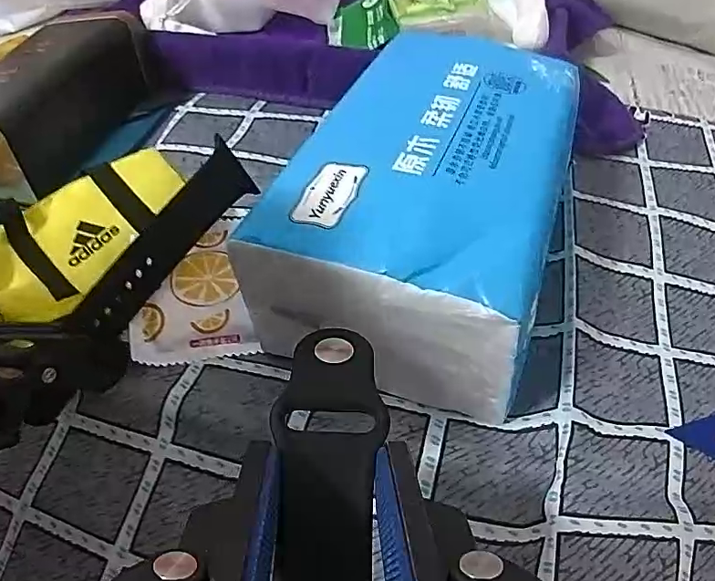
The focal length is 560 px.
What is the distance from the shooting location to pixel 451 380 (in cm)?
16.4

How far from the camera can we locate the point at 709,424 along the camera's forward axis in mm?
161

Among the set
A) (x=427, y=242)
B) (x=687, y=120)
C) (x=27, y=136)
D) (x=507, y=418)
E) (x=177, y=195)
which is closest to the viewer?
(x=427, y=242)

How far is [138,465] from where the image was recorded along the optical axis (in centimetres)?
16.9

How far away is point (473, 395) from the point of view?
166mm

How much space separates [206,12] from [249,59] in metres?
0.109

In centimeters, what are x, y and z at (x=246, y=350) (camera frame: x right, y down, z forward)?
(-3.9, 2.1, 19.6)

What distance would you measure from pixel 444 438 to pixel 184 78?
0.266m

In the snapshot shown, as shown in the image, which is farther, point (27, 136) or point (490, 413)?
point (27, 136)

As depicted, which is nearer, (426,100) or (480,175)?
(480,175)

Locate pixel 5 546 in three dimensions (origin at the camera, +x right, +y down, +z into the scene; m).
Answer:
(-0.119, 0.087, 0.149)

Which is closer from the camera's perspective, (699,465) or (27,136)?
(699,465)

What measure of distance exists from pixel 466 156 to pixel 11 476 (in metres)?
0.191

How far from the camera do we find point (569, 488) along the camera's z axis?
14.9 centimetres

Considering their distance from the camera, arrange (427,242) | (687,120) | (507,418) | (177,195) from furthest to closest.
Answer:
1. (687,120)
2. (177,195)
3. (507,418)
4. (427,242)

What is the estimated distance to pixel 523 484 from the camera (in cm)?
15.7

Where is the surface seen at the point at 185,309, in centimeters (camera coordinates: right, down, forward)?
(-6.3, 0.7, 20.1)

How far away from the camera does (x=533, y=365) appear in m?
0.186

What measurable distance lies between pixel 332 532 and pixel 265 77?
10.23 inches

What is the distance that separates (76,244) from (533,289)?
176mm

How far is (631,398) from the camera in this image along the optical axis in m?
0.173

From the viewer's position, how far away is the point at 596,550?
0.432 feet

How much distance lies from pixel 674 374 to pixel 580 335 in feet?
0.128
